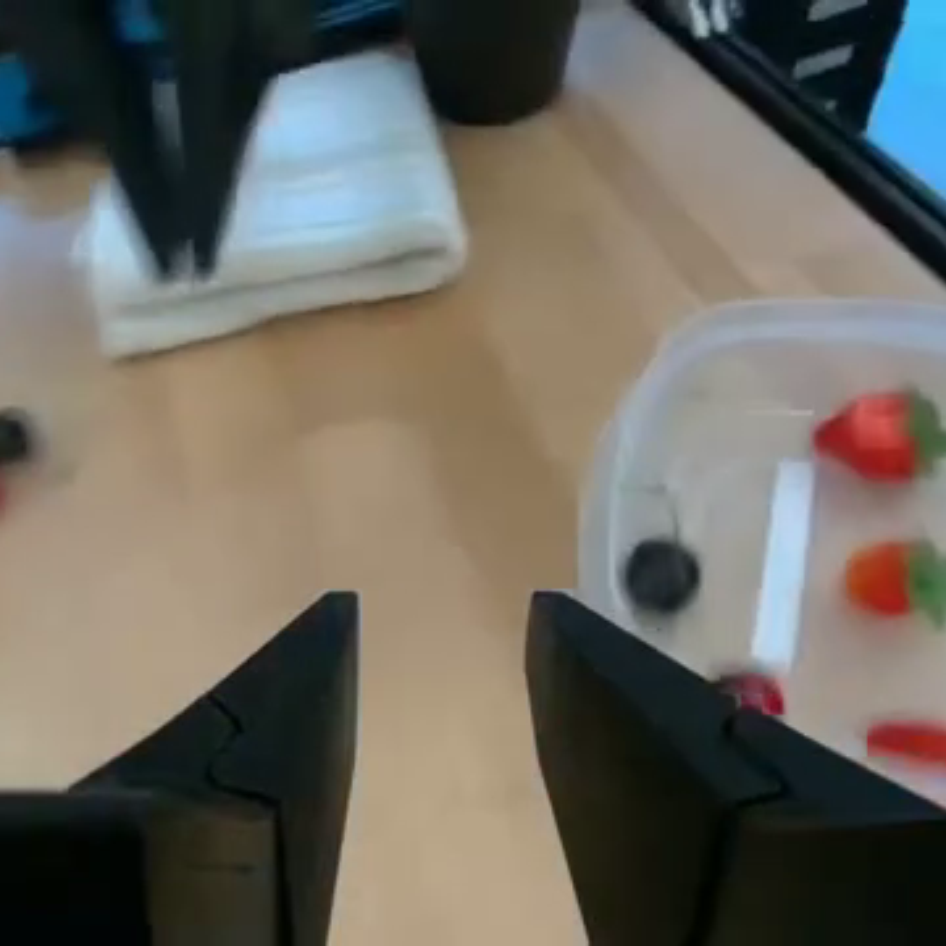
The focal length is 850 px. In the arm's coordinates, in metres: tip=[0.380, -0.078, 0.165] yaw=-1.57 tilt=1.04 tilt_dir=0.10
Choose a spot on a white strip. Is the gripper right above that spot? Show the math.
White strip: pixel (773, 645)
Spot straight below the gripper: (510, 926)
Error right in the picture ≈ 0.090 m
Error up in the picture ≈ 0.075 m
Picture right, in the arm's axes = (cos(yaw), sin(yaw)) = (cos(-1.57), sin(-1.57)) = (0.001, -1.000)
Picture up, in the arm's axes = (-sin(yaw), cos(yaw)) = (1.000, 0.001)
Move = error right × picture right + error up × picture up = 0.090 × (0.001, -1.000) + 0.075 × (1.000, 0.001) = (0.075, -0.090) m
New position = tip + move = (0.380, -0.078) + (0.075, -0.090) = (0.455, -0.168) m
Distance to move = √(0.075² + (-0.090)²) = 0.117 m
Lined up (within 0.02 m)? 0.117 ≥ 0.02, so no
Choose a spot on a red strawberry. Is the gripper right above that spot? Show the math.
Red strawberry: pixel (884, 434)
Spot straight below the gripper: (510, 926)
Error right in the picture ≈ 0.141 m
Error up in the picture ≈ 0.140 m
Picture right, in the arm's axes = (cos(yaw), sin(yaw)) = (cos(-1.57), sin(-1.57)) = (0.001, -1.000)
Picture up, in the arm's axes = (-sin(yaw), cos(yaw)) = (1.000, 0.001)
Move = error right × picture right + error up × picture up = 0.141 × (0.001, -1.000) + 0.140 × (1.000, 0.001) = (0.140, -0.141) m
New position = tip + move = (0.380, -0.078) + (0.140, -0.141) = (0.520, -0.219) m
Distance to move = √(0.140² + (-0.141)²) = 0.199 m
Lined up (within 0.02 m)? 0.199 ≥ 0.02, so no
